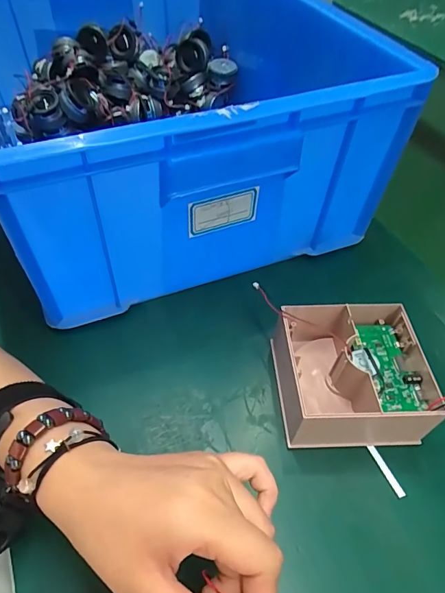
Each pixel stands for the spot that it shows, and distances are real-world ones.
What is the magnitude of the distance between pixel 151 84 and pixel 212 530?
55.6 centimetres

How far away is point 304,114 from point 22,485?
29.8cm

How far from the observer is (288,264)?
0.436 m

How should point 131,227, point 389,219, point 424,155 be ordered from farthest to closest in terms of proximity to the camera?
point 389,219
point 424,155
point 131,227

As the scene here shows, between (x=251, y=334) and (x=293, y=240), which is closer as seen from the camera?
(x=251, y=334)

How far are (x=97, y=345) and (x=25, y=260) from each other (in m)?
0.092

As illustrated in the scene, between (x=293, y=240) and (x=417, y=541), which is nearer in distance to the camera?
(x=417, y=541)

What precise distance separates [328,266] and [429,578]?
29.8 cm

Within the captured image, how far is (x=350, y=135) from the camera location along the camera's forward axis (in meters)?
0.345

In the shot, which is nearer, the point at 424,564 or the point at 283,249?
the point at 424,564

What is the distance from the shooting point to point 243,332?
37.6cm

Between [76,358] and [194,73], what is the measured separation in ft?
1.338

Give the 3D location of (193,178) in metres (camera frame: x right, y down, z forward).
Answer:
(-0.022, -0.084, 0.304)

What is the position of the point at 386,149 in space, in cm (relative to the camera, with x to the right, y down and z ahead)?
(14.0, -12.4, 37.4)

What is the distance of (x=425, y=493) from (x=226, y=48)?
0.573m

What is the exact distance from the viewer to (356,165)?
375 millimetres

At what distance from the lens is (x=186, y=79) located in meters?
0.549

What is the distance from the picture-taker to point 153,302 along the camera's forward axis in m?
0.389

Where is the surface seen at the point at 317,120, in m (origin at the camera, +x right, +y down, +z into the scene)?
(0.069, -0.127, 0.319)

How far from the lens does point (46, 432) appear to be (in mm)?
206

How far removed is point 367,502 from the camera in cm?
27.8

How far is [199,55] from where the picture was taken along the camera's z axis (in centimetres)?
56.3

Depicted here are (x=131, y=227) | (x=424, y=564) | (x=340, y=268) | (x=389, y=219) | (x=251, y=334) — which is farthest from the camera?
(x=389, y=219)
